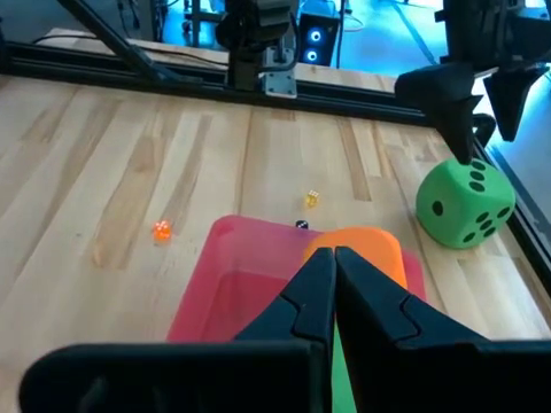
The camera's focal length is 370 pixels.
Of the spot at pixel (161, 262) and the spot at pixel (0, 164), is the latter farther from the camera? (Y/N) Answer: Y.
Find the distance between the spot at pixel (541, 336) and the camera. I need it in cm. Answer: 35.1 cm.
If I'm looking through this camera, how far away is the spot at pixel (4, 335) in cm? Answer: 30.7 cm.
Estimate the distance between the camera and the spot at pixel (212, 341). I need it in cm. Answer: 32.3 cm.
